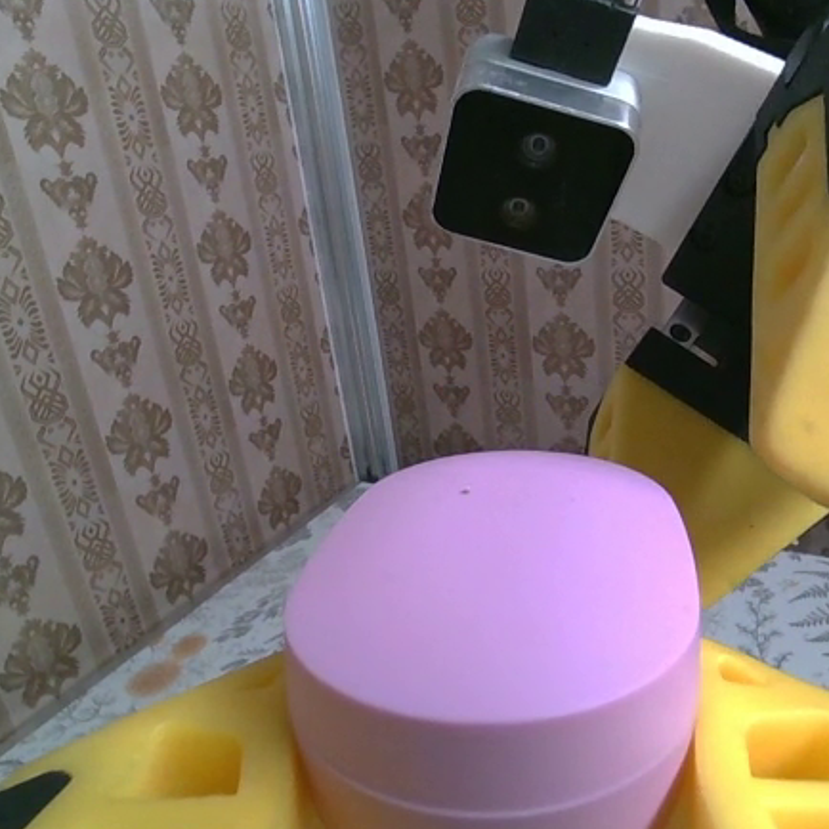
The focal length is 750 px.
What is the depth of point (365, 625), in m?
0.07
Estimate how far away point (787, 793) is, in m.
0.06
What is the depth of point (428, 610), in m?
0.07
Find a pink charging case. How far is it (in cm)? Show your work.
Location: (493, 621)
Opposite edges: (287, 660), (698, 660)
Span in the image = 698 − 287 = 411 px
Real span ≈ 3.6 cm
Distance = focal length × real span ÷ span in the image = 750 × 3.6 ÷ 411 = 6.6 cm
